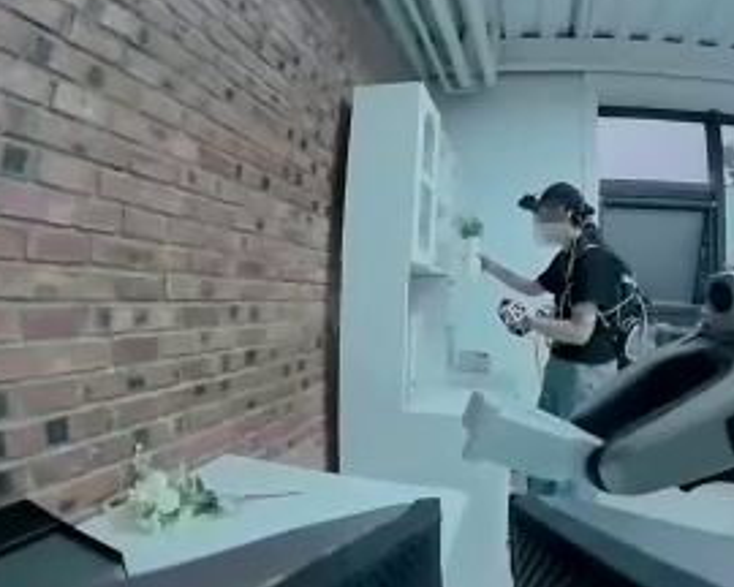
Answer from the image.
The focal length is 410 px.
Operator: So how far away from us is pixel (x=689, y=139) in this picture? Tell me briefly.
Robot: Looks like 2.23 m.
Operator: So how far away from us is pixel (x=528, y=118) in this picture? Tell me briefly.
Robot: Looks like 2.39 m.
Operator: So how far away from us is pixel (x=501, y=504) in this picture? Tell me briefly.
Robot: Looks like 1.24 m.
Operator: So how far away from us is pixel (x=629, y=50) in this picture? Tell me briefly.
Robot: Looks like 2.06 m.
